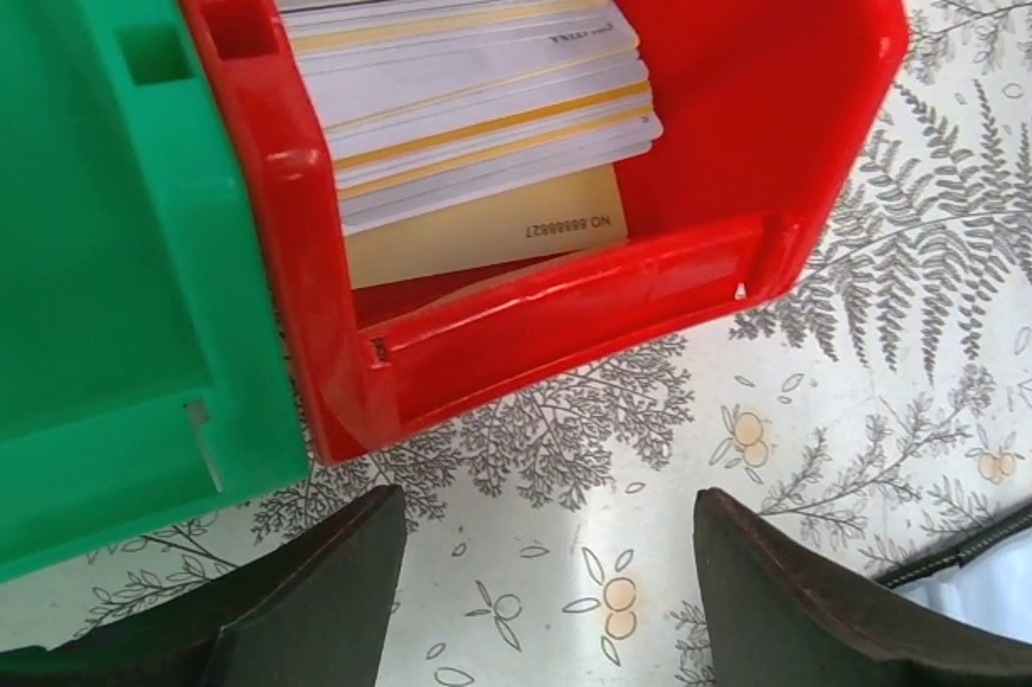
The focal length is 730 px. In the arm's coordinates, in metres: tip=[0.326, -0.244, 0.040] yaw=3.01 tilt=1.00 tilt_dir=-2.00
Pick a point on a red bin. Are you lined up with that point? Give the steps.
Red bin: pixel (773, 66)
Going straight down, the gripper lands at: (494, 492)
Gap right in the image ≈ 0.041 m
Gap up in the image ≈ 0.092 m
Image right, in the arm's axes = (cos(yaw), sin(yaw)) = (cos(3.01), sin(3.01)) = (-0.991, 0.131)
Image up, in the arm's axes = (-sin(yaw), cos(yaw)) = (-0.131, -0.991)
Move = gap right × image right + gap up × image up = 0.041 × (-0.991, 0.131) + 0.092 × (-0.131, -0.991) = (-0.053, -0.086) m
Target = tip + move = (0.326, -0.244) + (-0.053, -0.086) = (0.273, -0.330) m
Distance to move = √((-0.053)² + (-0.086)²) = 0.101 m
Lined up (within 0.02 m)? 0.101 ≥ 0.02, so no
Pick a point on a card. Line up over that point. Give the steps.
Card: pixel (559, 216)
Going straight down, the gripper lands at: (494, 492)
Gap right in the image ≈ 0.015 m
Gap up in the image ≈ 0.071 m
Image right, in the arm's axes = (cos(yaw), sin(yaw)) = (cos(3.01), sin(3.01)) = (-0.991, 0.131)
Image up, in the arm's axes = (-sin(yaw), cos(yaw)) = (-0.131, -0.991)
Move = gap right × image right + gap up × image up = 0.015 × (-0.991, 0.131) + 0.071 × (-0.131, -0.991) = (-0.024, -0.068) m
Target = tip + move = (0.326, -0.244) + (-0.024, -0.068) = (0.302, -0.312) m
Distance to move = √((-0.024)² + (-0.068)²) = 0.072 m
Lined up before the move (within 0.02 m)? 0.072 ≥ 0.02, so no
